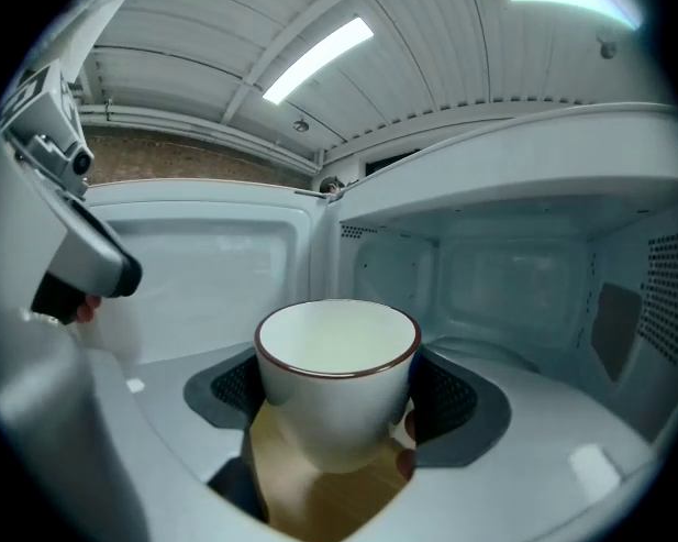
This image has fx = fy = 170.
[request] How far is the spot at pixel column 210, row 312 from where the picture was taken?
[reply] Roughly 0.14 m
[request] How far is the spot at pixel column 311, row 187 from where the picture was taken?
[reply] Roughly 3.24 m
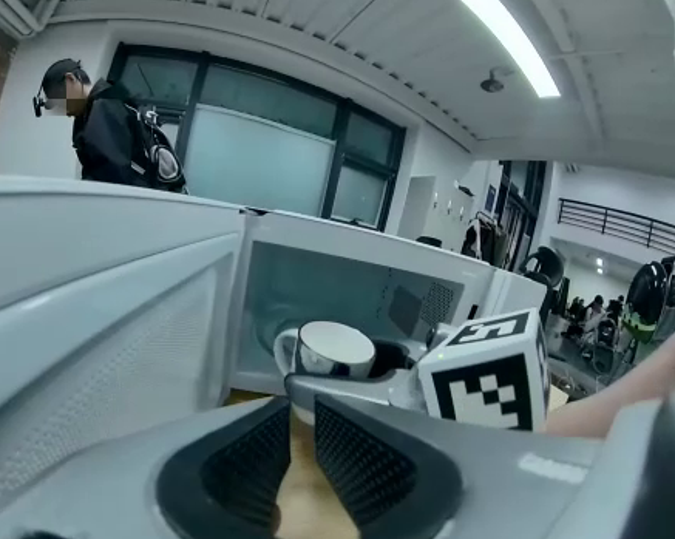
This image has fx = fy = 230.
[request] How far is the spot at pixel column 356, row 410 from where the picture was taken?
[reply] Roughly 0.09 m
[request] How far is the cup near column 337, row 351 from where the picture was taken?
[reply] Roughly 0.20 m
